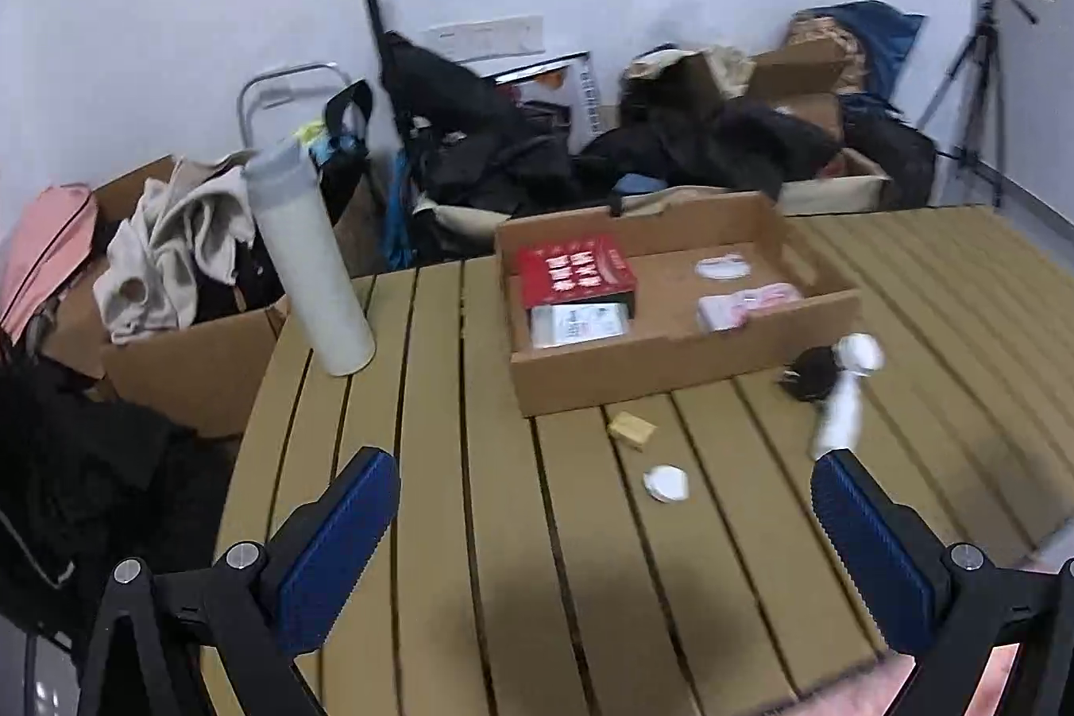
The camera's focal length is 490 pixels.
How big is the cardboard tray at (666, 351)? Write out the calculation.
Real size ≈ 32.2 cm
Edge pixels: (505, 321), (839, 267)
Apparent size = √((839 - 505)² + (321 - 267)²) = 338 px
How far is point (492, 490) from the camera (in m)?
0.331
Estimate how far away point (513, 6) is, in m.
0.852
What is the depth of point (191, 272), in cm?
49.0
